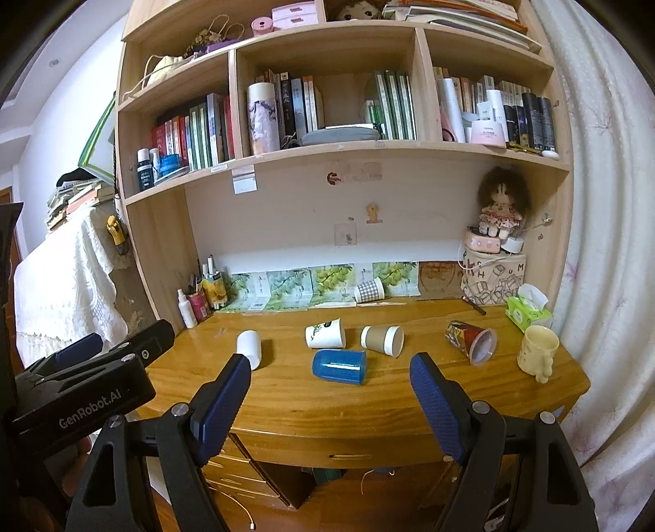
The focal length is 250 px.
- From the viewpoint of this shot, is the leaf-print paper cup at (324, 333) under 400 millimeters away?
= No
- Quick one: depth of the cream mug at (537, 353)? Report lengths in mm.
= 376
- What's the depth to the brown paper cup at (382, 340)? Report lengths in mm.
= 532
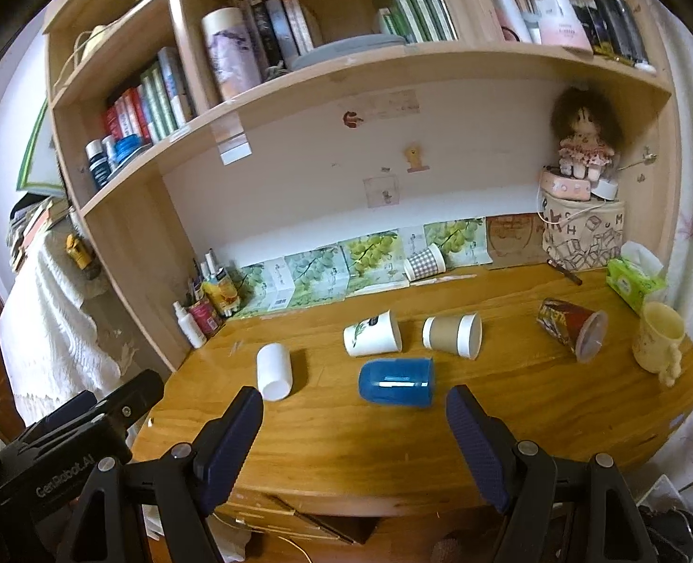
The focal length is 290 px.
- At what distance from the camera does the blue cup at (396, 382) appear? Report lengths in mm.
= 365
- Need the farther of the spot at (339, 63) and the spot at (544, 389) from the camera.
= spot at (544, 389)
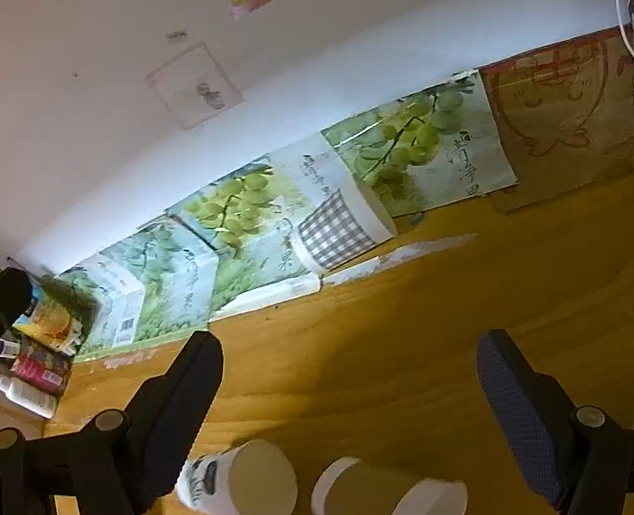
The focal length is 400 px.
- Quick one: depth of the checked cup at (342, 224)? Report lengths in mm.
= 354
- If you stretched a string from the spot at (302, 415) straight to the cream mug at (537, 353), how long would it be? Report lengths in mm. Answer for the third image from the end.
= 488
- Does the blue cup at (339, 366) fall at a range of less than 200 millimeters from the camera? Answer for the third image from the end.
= No
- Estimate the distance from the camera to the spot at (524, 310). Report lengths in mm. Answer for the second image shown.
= 473
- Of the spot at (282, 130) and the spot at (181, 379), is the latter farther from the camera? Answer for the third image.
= No
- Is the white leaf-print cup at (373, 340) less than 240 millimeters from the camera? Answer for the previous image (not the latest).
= No
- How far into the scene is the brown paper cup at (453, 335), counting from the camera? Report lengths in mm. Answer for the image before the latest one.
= 408
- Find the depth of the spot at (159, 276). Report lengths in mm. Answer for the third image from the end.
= 640
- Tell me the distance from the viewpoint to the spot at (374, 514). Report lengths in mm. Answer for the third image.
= 201
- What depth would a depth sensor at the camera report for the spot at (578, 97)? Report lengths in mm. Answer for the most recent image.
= 315
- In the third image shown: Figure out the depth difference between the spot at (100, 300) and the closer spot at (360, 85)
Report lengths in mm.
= 299
